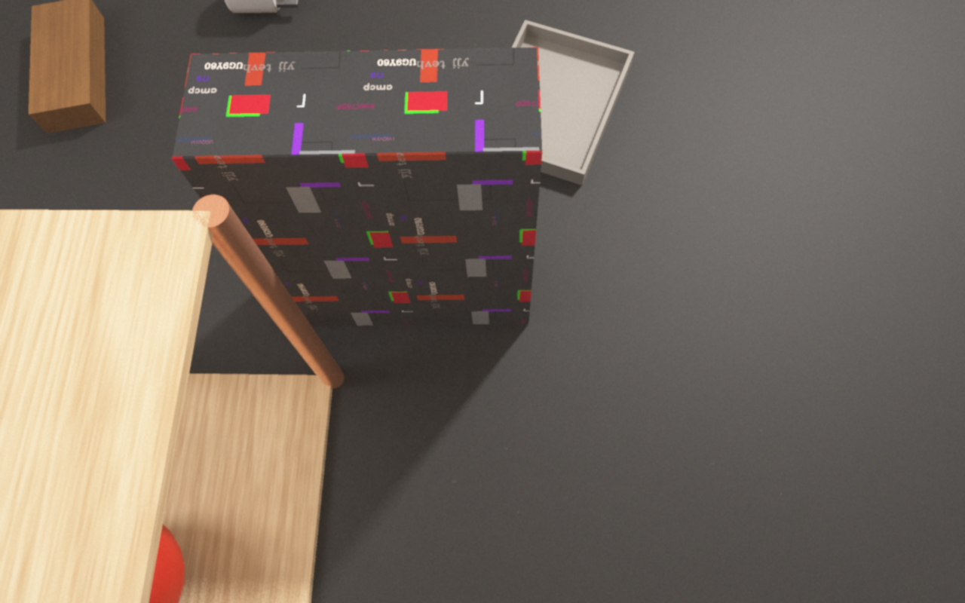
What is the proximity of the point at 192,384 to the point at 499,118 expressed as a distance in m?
0.30

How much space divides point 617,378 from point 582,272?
0.270 feet

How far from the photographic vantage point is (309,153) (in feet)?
1.11

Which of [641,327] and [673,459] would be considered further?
[641,327]

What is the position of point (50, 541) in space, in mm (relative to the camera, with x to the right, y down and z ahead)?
(-148, 82, 259)

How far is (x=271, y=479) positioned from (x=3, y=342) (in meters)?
0.23

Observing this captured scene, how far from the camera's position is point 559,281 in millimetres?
548

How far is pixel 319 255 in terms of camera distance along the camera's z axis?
433 mm

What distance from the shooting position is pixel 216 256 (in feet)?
1.85

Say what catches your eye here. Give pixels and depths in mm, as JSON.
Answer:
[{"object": "block", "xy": [67, 65], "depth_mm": 604}]

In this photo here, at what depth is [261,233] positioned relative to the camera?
40.8cm

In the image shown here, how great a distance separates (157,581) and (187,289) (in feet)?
0.70

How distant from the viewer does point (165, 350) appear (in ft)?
0.93

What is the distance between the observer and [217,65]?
14.16 inches

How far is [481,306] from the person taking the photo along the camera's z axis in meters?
0.51

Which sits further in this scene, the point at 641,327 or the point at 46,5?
the point at 46,5

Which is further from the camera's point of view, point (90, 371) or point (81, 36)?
point (81, 36)

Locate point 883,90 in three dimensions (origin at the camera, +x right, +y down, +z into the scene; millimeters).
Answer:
(319, -168, 603)
